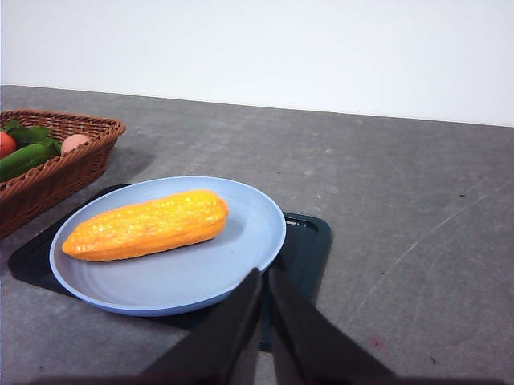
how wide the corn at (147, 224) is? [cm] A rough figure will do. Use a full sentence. In reality, the corn at (147, 224) is 5 cm wide.
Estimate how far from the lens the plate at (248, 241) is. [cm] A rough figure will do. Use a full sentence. Relative to the camera, the plate at (248, 241) sits at a depth of 34 cm.
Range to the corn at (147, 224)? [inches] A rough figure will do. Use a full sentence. The distance from the camera to the corn at (147, 224) is 12 in.
